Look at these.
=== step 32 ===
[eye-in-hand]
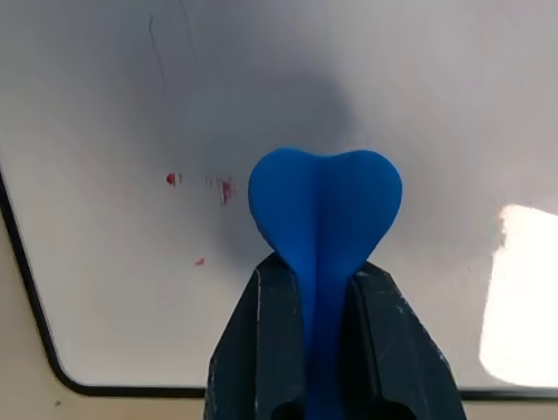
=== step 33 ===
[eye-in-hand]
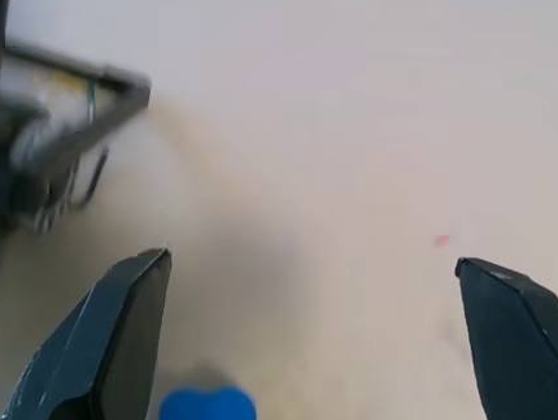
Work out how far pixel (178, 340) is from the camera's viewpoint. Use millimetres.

The camera is 171mm from pixel (178, 340).

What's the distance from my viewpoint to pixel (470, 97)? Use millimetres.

Its depth is about 219mm.

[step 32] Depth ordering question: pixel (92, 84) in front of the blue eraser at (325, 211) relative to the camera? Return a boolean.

false

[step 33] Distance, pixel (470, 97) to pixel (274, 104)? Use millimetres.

Looks like 85mm.

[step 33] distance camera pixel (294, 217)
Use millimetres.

192mm, roughly.

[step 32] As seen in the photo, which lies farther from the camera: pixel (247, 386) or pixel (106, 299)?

It's pixel (106, 299).

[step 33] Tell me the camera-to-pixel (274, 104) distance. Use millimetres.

Close to 203mm.

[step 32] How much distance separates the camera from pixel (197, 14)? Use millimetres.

Around 138mm.

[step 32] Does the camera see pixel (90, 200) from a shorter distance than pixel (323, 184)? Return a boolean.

false

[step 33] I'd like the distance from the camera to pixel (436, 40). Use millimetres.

Roughly 225mm from the viewpoint.

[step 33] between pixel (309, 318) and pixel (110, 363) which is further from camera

It would be pixel (309, 318).

